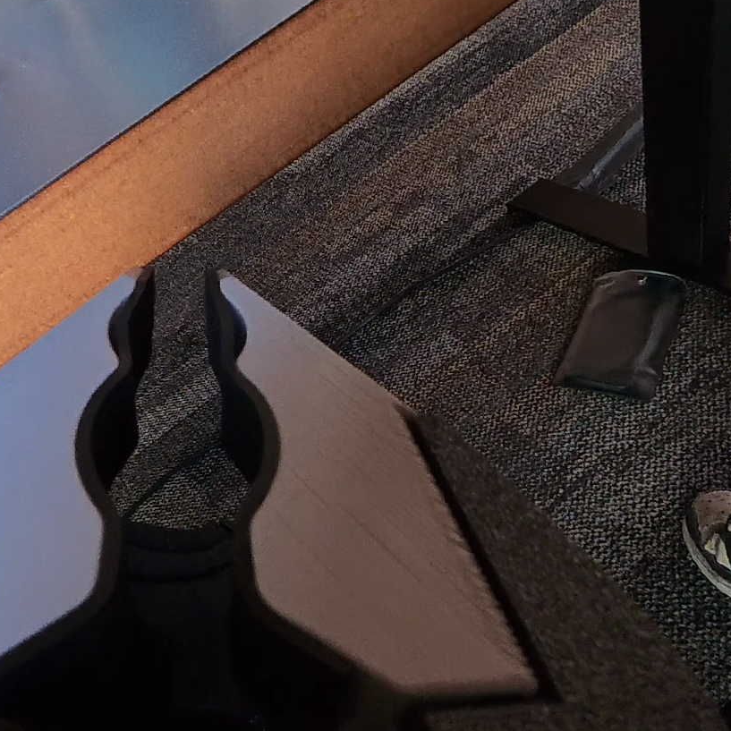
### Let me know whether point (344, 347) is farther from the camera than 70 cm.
yes

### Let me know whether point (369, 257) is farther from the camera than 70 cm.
yes

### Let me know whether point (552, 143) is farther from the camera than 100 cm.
yes

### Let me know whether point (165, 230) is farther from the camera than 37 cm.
no

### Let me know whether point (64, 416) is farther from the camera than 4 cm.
yes

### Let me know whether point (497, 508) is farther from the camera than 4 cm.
yes

